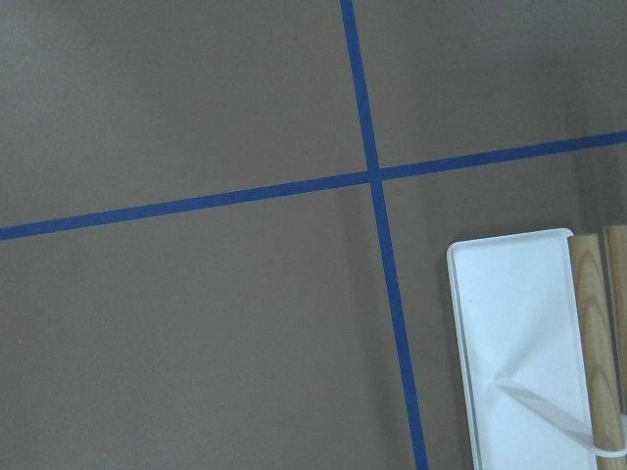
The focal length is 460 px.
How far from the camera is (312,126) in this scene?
0.382 metres

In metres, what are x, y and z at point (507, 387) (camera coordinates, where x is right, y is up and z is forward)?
(0.155, -0.120, 0.364)

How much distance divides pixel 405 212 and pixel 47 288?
11.94 inches

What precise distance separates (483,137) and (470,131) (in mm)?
12

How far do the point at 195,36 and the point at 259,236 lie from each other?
0.577ft

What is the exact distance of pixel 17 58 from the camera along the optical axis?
37.9 cm

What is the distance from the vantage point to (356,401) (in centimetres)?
37.9

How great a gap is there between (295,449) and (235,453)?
0.162 feet

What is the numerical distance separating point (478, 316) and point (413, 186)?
12.1 centimetres

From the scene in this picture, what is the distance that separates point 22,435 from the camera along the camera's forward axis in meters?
0.373

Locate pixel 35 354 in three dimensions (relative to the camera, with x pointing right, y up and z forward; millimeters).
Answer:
(-230, -97, 375)

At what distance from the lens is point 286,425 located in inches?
14.89

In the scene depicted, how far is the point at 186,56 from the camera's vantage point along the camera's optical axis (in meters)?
0.381

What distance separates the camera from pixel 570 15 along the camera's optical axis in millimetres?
388

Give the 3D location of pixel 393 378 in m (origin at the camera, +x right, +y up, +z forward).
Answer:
(0.066, -0.118, 0.380)

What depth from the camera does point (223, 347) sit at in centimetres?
37.8

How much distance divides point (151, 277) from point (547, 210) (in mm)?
337

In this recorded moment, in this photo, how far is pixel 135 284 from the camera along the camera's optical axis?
14.86 inches
